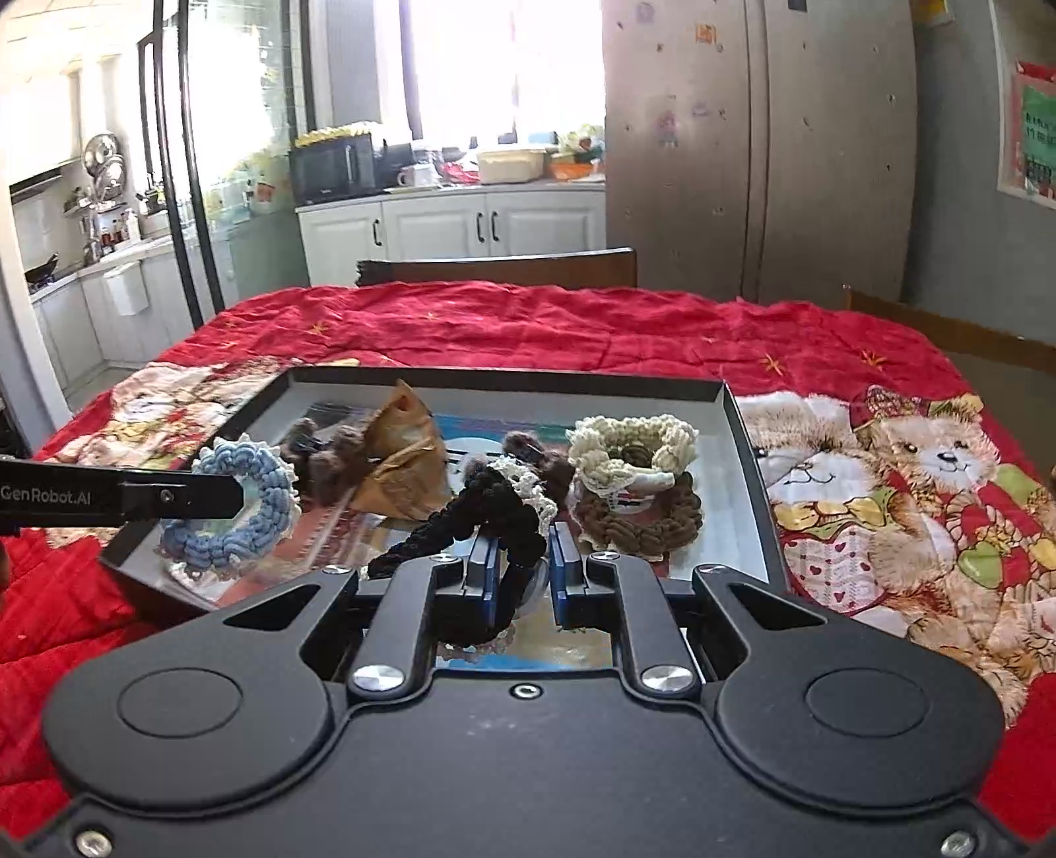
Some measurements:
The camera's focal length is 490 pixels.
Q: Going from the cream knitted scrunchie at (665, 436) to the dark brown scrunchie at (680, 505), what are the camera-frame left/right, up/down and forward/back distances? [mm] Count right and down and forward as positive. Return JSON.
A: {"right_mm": 2, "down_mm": 33, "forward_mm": -21}
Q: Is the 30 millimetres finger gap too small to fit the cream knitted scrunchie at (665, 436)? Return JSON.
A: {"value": true}
